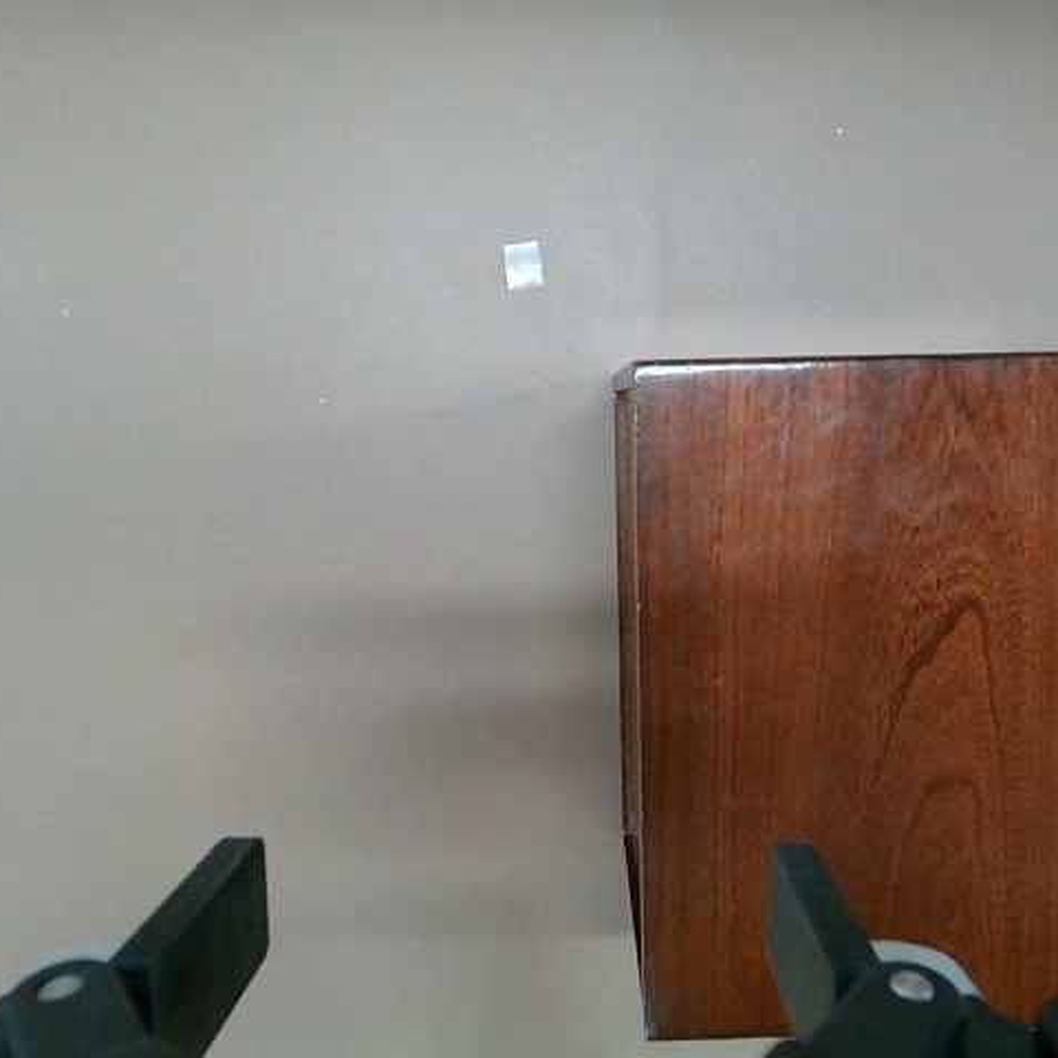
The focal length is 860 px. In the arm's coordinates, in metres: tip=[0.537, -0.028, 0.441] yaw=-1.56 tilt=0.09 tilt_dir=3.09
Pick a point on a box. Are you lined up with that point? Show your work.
Box: at (898, 662)
Going straight down, the gripper lands at: (562, 515)
Gap right in the image ~ 0.163 m
Gap up in the image ~ -0.043 m
Image right, in the arm's axes = (cos(yaw), sin(yaw)) = (cos(-1.56), sin(-1.56)) = (0.011, -1.000)
Image up, in the arm's axes = (-sin(yaw), cos(yaw)) = (1.000, 0.011)
Move = gap right * image right + gap up * image up = 0.163 * (0.011, -1.000) + (-0.043) * (1.000, 0.011) = (-0.041, -0.163) m
New position = tip + move = (0.537, -0.028) + (-0.041, -0.163) = (0.496, -0.191) m
Length of the move = sqrt((-0.041)**2 + (-0.163)**2) = 0.168 m
Lined up (within 0.02 m)? 0.168 >= 0.02, so no
